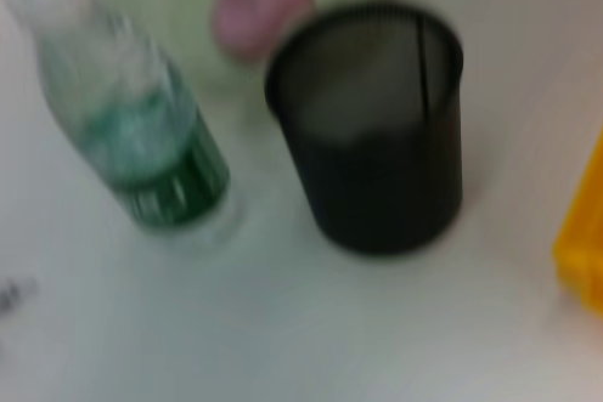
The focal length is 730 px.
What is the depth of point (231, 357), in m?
0.37
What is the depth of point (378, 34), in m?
0.33
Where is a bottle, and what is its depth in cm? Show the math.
Position in the image: (119, 100)
Edges: (70, 140), (169, 61)
Span in pixels = sqrt((169 - 70)^2 + (140 - 61)^2) = 127 px
True span ≈ 5.6 cm
Depth = focal length * true span / span in pixels = 730 * 5.6 / 127 = 32.2 cm
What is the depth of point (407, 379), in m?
0.34
